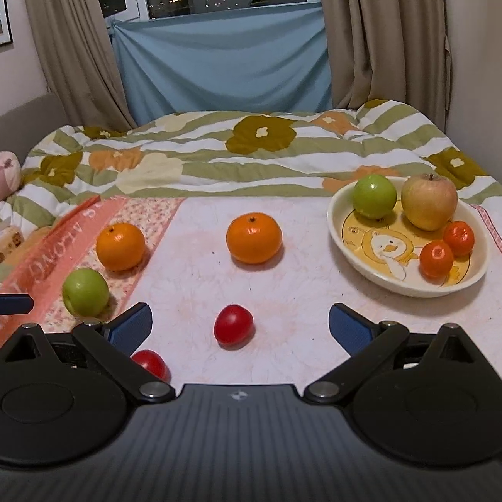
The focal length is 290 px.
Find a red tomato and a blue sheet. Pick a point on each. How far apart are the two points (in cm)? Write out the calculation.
Red tomato: at (233, 324), depth ≈ 22.9 cm
Blue sheet: at (223, 66), depth ≈ 133.3 cm
Offset across the image ≈ 98.9 cm
Depth offset = 133.3 − 22.9 = 110.4 cm
Straight-line distance = √(offset across the image² + depth offset²) = √(98.9² + 110.4²) = 148.2 cm
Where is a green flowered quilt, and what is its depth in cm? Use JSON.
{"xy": [234, 162], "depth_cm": 86.9}
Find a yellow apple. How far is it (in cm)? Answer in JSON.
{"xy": [429, 201], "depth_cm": 26.5}
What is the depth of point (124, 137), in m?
1.282
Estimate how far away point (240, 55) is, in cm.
128.5
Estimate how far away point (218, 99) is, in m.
1.450
